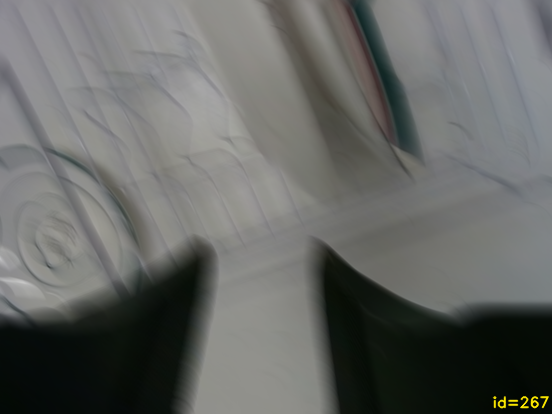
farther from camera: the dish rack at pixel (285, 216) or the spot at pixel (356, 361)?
dish rack at pixel (285, 216)
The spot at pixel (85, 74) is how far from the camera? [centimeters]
33.3
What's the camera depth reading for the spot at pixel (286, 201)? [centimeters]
32.4
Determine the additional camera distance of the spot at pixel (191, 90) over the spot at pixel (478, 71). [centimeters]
4.5
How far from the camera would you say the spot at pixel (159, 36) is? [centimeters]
31.2
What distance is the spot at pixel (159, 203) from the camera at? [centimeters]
34.9
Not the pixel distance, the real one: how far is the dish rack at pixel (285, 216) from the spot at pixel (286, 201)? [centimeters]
1.5
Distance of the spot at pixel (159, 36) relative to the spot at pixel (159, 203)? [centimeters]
15.9
